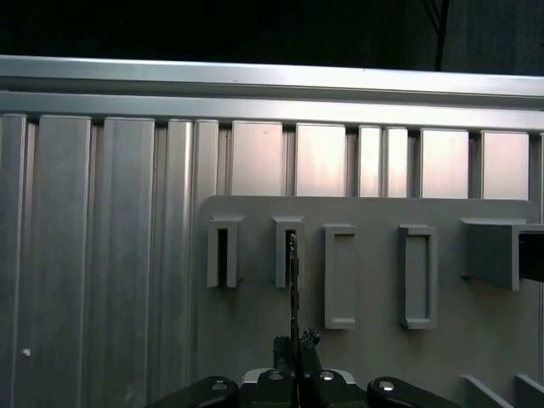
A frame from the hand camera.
How far is it from the spot at column 350, row 230 over to the ram seen at column 293, row 280? A rough figure will do. -> 54 mm
When you look at this photo, can you tell me which of the two, the ram seen at column 293, row 280 or the spot at column 291, row 58, is positioned farther away from the camera that took it? -> the spot at column 291, row 58
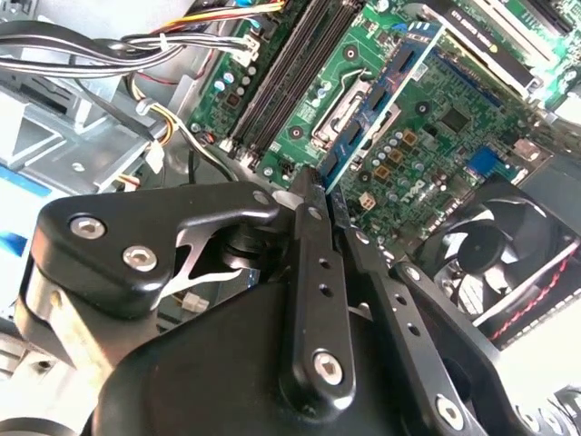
How far is it from the green motherboard seen at column 435, row 135 over to the black case fan seen at column 508, row 255? A rough figure will do. -> 120 mm
When you look at this photo, can you tell me which of the two, the black case fan seen at column 508, row 255 or the green motherboard seen at column 435, row 135, is positioned farther away from the camera that took it? -> the green motherboard
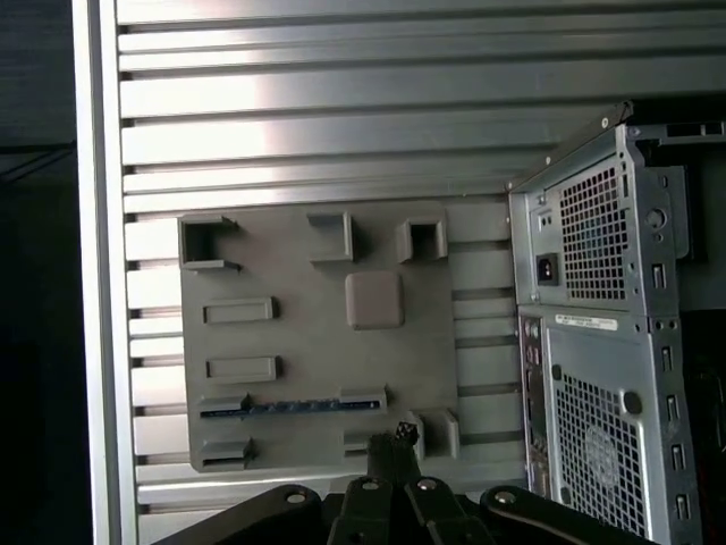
How far is it from the ram seen at column 293, row 404 over to the spot at column 188, row 118? A rough figure will do. -> 251 mm
When you look at this photo, can you tell me which of the two, the spot at column 55, row 51 or the spot at column 125, row 65, is positioned farther away from the camera that took it? -> the spot at column 55, row 51
